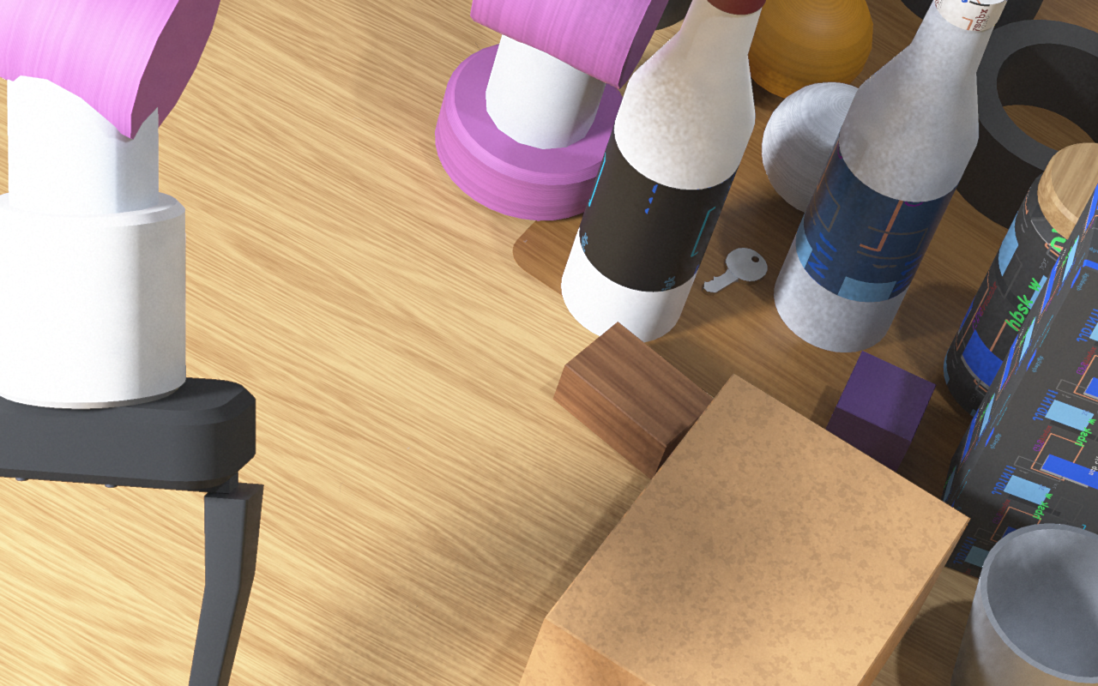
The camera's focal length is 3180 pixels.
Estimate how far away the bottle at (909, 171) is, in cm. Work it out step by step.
Real size: about 5.9 cm
Edge pixels: (836, 140), (954, 191)
Size in the image = sqrt((954 - 836)^2 + (191 - 140)^2) = 129 px
Distance from the camera = focal length * real size / size in the image = 3180 * 5.9 / 129 = 145.4 cm
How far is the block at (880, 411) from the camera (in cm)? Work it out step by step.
Real size: about 3.8 cm
Edge pixels: (841, 393), (916, 428)
Size in the image = sqrt((916 - 841)^2 + (428 - 393)^2) = 83 px
Distance from the camera = focal length * real size / size in the image = 3180 * 3.8 / 83 = 145.6 cm
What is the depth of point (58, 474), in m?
1.15
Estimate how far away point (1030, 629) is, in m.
1.44
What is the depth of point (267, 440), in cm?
143.9
